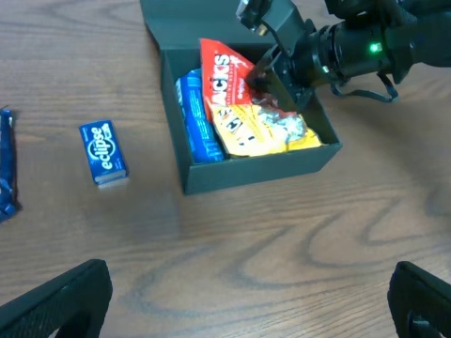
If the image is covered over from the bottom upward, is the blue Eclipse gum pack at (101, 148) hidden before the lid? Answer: yes
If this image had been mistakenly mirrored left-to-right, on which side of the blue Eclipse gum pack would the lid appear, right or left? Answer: left
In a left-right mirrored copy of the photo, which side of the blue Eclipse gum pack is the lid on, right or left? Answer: left
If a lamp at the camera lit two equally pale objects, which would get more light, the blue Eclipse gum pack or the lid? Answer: the blue Eclipse gum pack
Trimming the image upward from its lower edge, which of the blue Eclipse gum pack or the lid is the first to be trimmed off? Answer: the blue Eclipse gum pack
